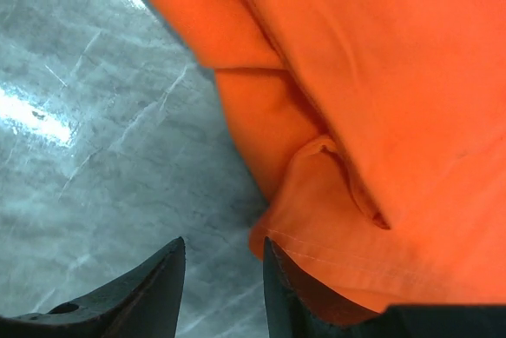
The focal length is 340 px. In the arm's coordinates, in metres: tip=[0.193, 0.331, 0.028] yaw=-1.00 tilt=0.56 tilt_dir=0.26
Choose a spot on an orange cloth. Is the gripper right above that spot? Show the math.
Orange cloth: at (364, 104)
Where the gripper would land: (217, 234)
Error right in the picture ≈ 0.058 m
Error up in the picture ≈ 0.060 m
Picture right, in the arm's axes = (cos(yaw), sin(yaw)) = (cos(-1.00), sin(-1.00)) = (0.540, -0.841)
Picture up, in the arm's axes = (-sin(yaw), cos(yaw)) = (0.841, 0.540)
Move = error right × picture right + error up × picture up = 0.058 × (0.540, -0.841) + 0.060 × (0.841, 0.540) = (0.082, -0.016) m
Target = tip + move = (0.193, 0.331) + (0.082, -0.016) = (0.275, 0.315) m
Distance to move = √(0.082² + (-0.016)²) = 0.084 m
Lined up (within 0.02 m)? 0.084 ≥ 0.02, so no
